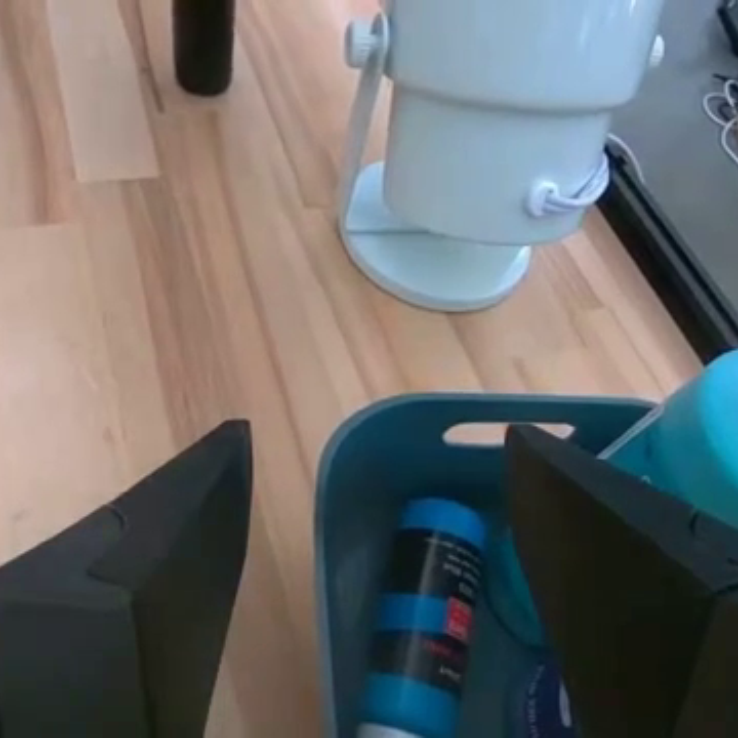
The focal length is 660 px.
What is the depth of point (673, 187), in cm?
188.2
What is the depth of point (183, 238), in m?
0.327
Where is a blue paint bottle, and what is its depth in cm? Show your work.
Position in the image: (435, 564)
Opposite edges: (378, 614), (469, 629)
Apparent size = √((469 - 378)² + (629 - 614)²) = 92 px
Real size ≈ 3.1 cm
Distance from the camera = focal length × real size / apparent size = 660 × 3.1 / 92 = 22.2 cm
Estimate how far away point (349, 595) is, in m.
0.247
